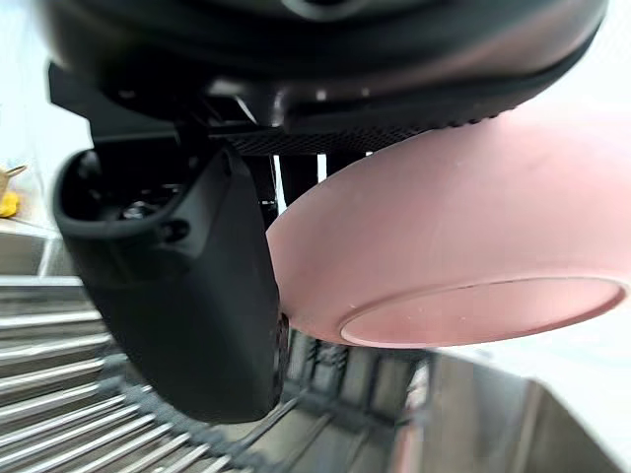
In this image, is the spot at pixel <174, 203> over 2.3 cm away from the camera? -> yep
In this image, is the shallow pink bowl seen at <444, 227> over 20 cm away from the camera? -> nope
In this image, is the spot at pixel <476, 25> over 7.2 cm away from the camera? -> nope
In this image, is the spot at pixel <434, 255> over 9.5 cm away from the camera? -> nope
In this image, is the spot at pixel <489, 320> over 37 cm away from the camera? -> nope
